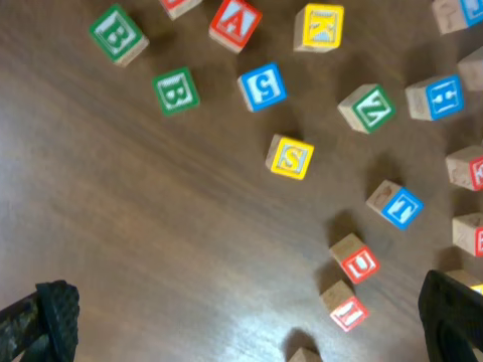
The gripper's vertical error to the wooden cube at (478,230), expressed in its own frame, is 11 cm down.
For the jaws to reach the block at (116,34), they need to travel 9 cm to the left, 6 cm up and 20 cm forward.
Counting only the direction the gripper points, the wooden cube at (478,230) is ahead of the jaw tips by 19 cm.
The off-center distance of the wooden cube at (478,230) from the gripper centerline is 23 cm to the right.
